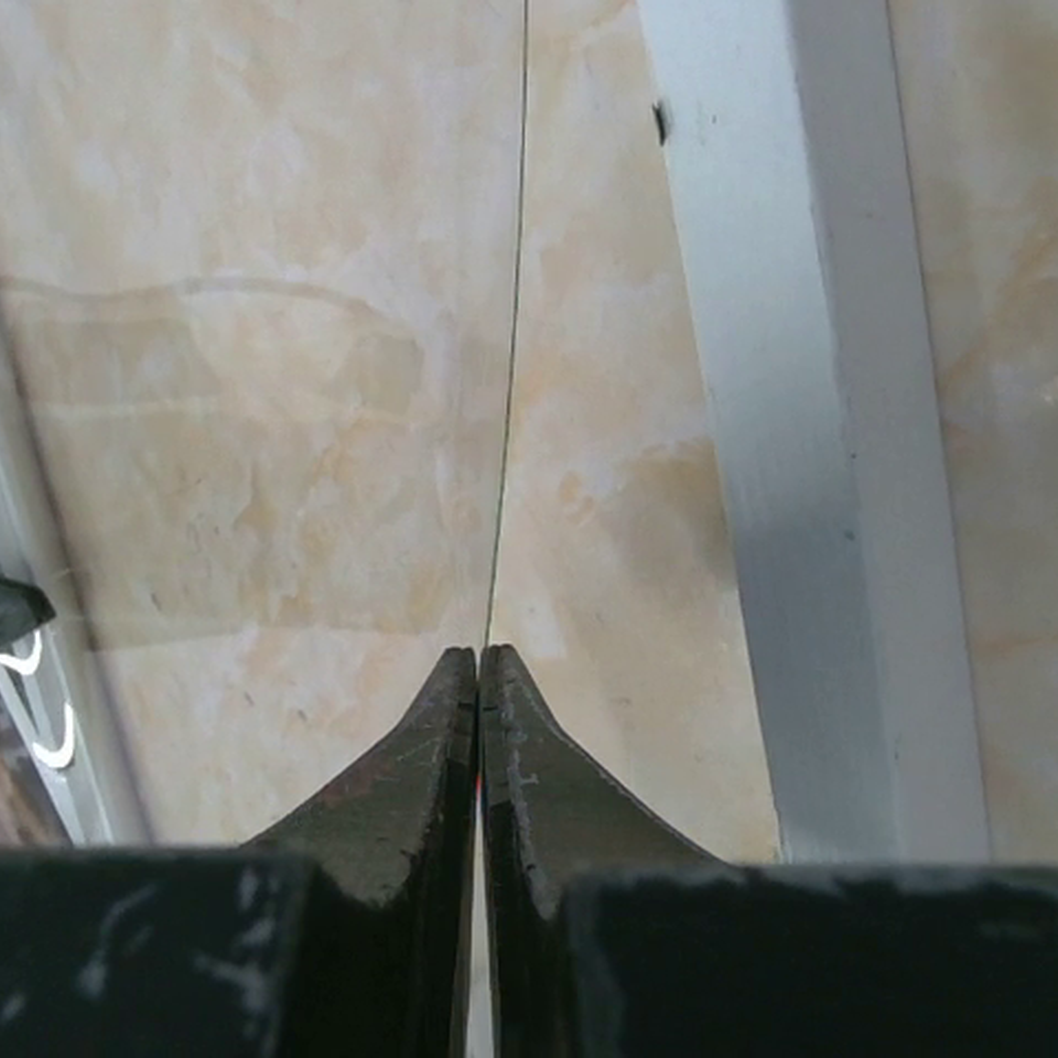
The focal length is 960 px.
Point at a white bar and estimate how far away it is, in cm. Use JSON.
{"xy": [776, 67], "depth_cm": 10.5}
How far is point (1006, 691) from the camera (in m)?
0.13
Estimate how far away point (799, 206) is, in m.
0.11
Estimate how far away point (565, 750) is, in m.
0.10
